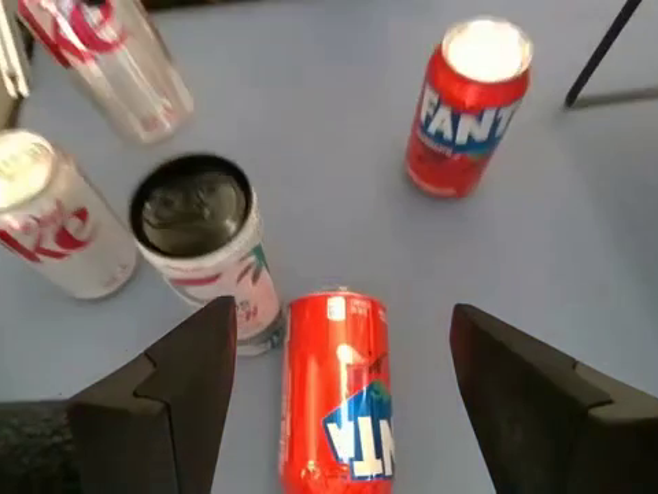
Depth of the spot at pixel <366, 235> from the viewer? -> 0.360 m
If you stretched a string from the spot at pixel <422, 286> straight to the spot at pixel <115, 183>, how long would it be? -> 0.278 m
Determine the additional camera distance of the spot at pixel <222, 45> over the spot at pixel <224, 372>. -> 0.385 m
Can you tell me which is farther away, the spot at pixel <521, 84> or the spot at pixel <199, 45>? -> the spot at pixel <199, 45>
